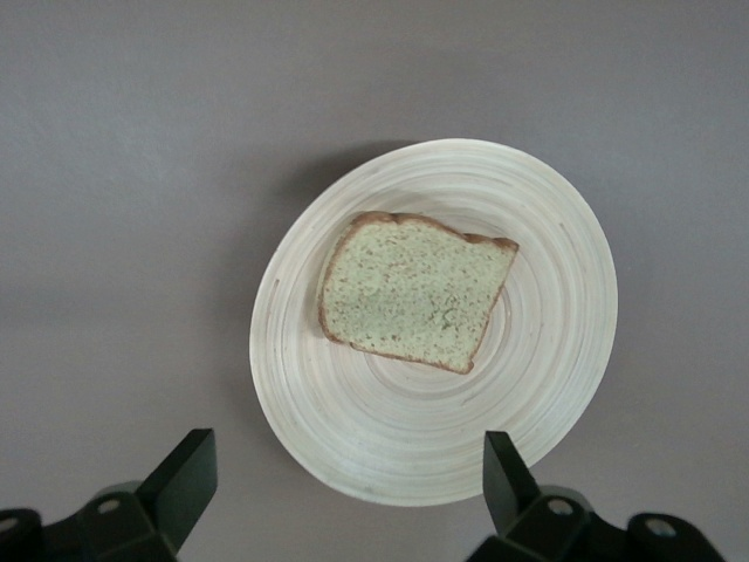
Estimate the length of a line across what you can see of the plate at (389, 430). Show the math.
True span ≈ 29.7 cm
Edges: (264, 414), (600, 231)
Apparent span = √((600 - 264)² + (414 - 231)²) = 383 px
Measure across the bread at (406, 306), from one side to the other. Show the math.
True span ≈ 11.2 cm
Edges: (393, 357), (431, 219)
Apparent span = √((431 - 393)² + (357 - 219)²) = 143 px
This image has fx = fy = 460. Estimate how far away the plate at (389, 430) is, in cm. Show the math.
Distance = focal length × true span / apparent span = 460 × 29.7 / 383 = 35.7 cm
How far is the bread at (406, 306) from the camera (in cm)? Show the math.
Distance = focal length × true span / apparent span = 460 × 11.2 / 143 = 36.0 cm
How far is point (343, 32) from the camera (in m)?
0.317
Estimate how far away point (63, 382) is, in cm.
33.0
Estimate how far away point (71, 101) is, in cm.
28.9
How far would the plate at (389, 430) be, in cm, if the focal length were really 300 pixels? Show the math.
Distance = focal length × true span / apparent span = 300 × 29.7 / 383 = 23.3 cm
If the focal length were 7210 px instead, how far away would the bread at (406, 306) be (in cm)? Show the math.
Distance = focal length × true span / apparent span = 7210 × 11.2 / 143 = 564.7 cm
